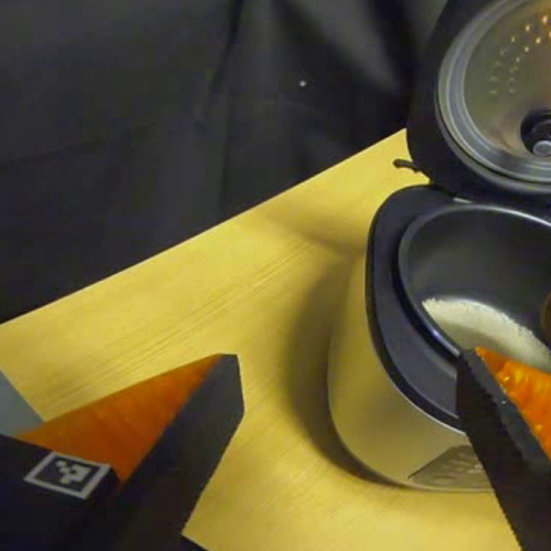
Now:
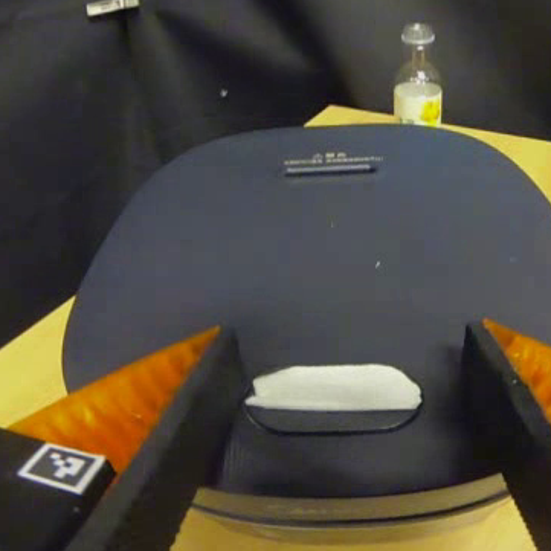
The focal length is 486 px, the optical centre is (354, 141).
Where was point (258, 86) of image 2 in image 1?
[335, 87]
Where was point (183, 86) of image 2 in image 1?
[270, 65]
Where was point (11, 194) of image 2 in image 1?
[75, 115]
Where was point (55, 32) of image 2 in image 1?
out of view
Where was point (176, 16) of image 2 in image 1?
out of view
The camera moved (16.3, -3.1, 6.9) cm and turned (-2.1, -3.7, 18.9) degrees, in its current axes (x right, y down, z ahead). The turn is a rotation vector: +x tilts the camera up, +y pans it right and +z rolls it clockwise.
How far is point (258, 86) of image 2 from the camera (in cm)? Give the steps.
In image 1: (335, 87)
Lens distortion: too large to triangulate
Estimated depth ≈ 85.6 cm
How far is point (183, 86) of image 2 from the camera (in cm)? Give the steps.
In image 1: (270, 65)
Lens distortion: too large to triangulate
Estimated depth ≈ 87.1 cm
